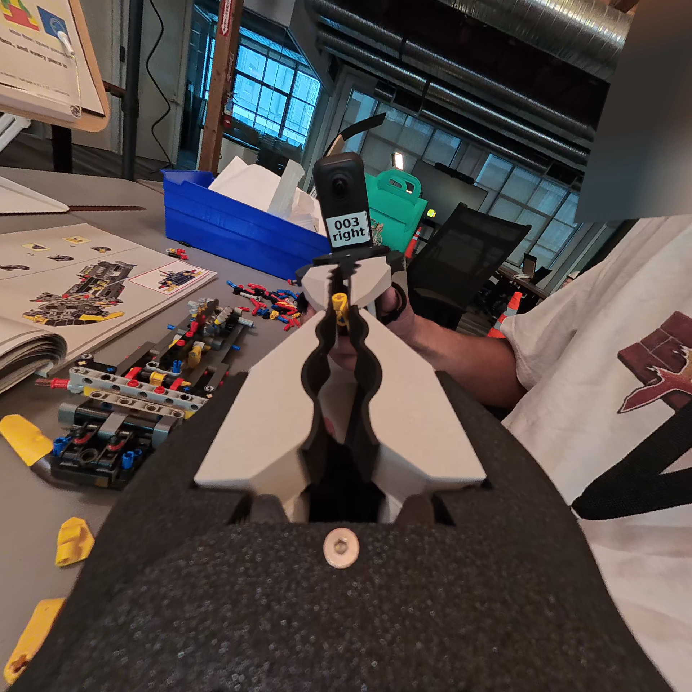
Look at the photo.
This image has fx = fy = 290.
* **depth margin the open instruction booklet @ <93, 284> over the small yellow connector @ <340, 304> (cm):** 16
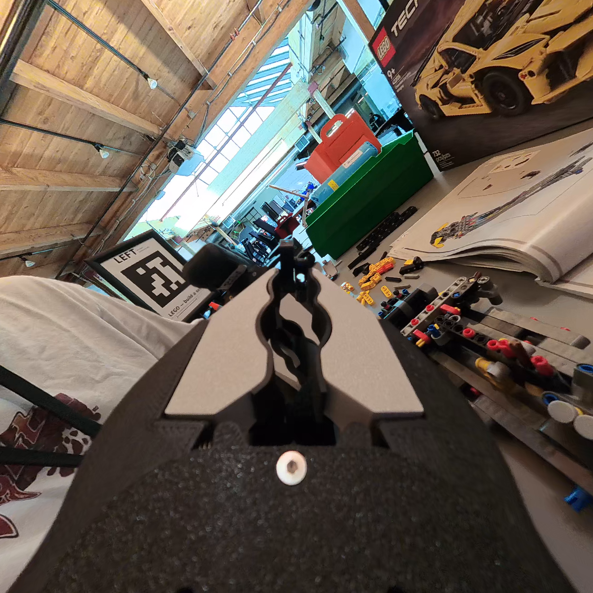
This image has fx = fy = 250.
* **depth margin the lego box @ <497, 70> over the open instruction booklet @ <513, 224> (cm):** 12
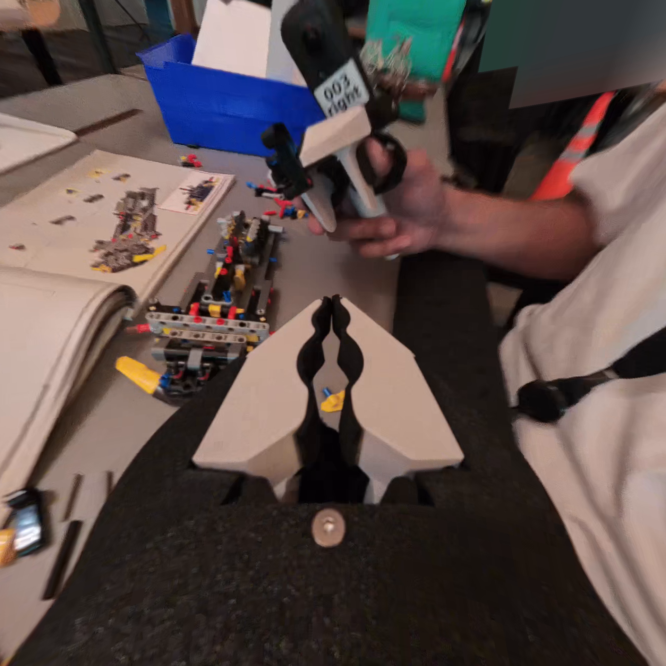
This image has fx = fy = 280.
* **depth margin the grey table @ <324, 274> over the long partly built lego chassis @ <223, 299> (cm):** 8
